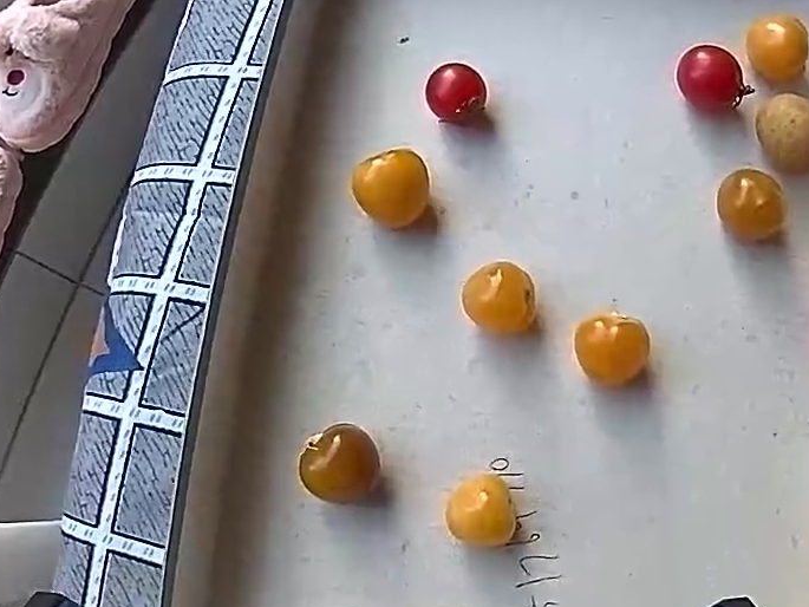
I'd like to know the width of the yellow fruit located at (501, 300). 0.8 in.
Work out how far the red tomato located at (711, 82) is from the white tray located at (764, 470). 5.1 in.
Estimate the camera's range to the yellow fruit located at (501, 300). 8.1 in.
